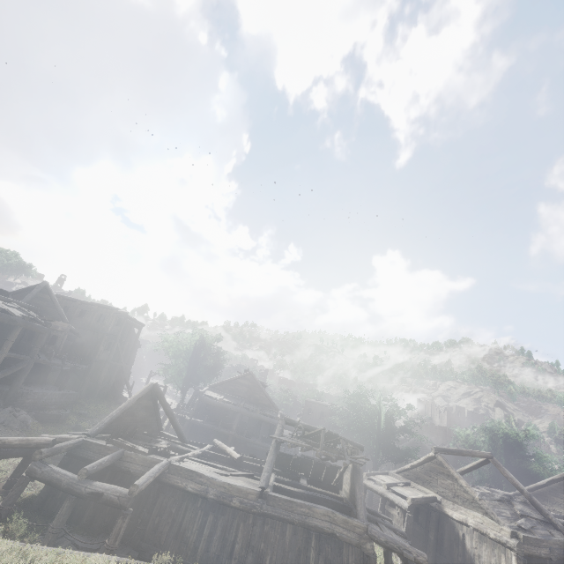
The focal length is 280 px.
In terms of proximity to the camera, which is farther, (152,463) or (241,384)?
(241,384)

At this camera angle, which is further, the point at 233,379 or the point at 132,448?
the point at 233,379

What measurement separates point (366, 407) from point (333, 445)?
18.9 meters

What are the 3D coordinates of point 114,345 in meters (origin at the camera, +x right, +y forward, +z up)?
(-19.57, 32.88, -7.45)

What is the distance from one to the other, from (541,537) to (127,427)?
22854mm

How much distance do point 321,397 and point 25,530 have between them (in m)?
72.7

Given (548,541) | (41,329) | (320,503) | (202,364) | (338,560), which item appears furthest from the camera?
(202,364)

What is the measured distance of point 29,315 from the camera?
20344 millimetres

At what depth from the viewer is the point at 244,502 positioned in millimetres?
12305

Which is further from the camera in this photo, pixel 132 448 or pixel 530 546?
pixel 530 546

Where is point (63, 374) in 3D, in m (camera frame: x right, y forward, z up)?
(-21.41, 27.69, -9.04)

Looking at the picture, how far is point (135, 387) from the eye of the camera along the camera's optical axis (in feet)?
222

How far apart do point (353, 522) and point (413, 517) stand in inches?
443

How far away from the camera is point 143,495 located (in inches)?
494

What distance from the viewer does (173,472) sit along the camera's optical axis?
12914 mm

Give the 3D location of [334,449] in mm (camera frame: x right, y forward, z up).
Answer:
(2785, 14977, -8916)

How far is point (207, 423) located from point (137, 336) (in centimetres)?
1646

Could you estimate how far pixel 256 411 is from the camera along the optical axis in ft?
97.1

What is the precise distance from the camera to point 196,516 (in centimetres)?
1219

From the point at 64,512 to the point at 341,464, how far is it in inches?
1329

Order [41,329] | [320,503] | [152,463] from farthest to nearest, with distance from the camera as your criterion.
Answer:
[41,329] > [320,503] > [152,463]

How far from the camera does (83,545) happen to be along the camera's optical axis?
10789 millimetres

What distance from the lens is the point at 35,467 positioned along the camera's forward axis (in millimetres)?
11305
